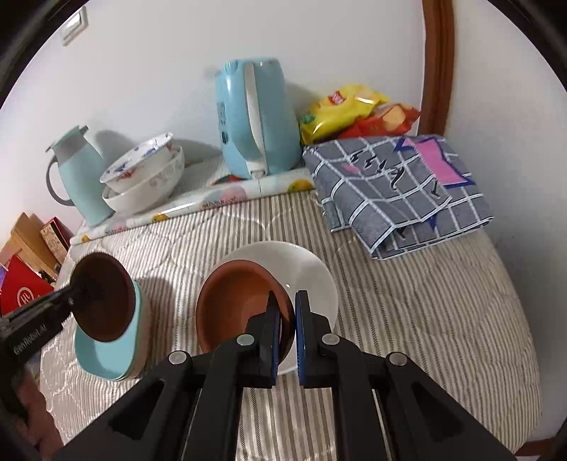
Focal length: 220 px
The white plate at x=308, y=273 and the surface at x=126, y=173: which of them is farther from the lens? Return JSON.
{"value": "surface at x=126, y=173"}
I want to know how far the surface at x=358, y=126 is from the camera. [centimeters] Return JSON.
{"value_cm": 33.7}
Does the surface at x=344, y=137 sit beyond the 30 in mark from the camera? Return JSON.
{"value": false}
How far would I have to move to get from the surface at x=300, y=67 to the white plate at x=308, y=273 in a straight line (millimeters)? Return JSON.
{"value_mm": 413}
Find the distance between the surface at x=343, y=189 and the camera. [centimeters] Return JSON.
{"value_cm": 24.7}
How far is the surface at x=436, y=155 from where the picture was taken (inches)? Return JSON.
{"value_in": 10.7}
